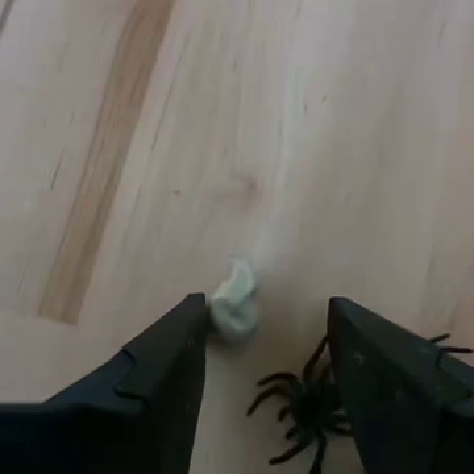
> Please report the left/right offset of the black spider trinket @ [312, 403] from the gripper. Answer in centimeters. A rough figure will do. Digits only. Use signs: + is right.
1
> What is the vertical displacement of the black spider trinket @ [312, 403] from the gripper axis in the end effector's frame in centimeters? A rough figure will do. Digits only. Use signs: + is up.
-2
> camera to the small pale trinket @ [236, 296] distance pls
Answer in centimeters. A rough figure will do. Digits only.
11
